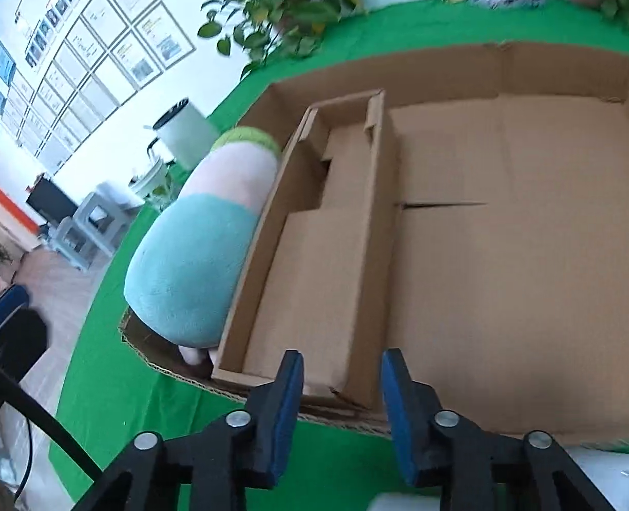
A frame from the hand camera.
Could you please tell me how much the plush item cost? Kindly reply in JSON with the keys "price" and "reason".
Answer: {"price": null, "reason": "The photo does not show what the plush item cost, so I can't tell."}
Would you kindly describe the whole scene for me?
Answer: A table covered in bright green holds a large, shallow cardboard box, with a smaller cardboard tray and a soft plush item in pink, teal and green at its left side. Two black and blue gripper jaws reach in from the bottom edge. In the background there are a leafy plant, pale stools and a white wall covered with rows of framed or posted sheets.
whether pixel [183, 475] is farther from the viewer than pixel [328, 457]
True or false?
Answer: false
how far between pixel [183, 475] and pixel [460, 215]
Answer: Roughly 240 millimeters in a straight line.
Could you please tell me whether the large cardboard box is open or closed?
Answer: The large cardboard box is open at the top.
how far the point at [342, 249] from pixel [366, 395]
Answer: They're about 92 millimeters apart.
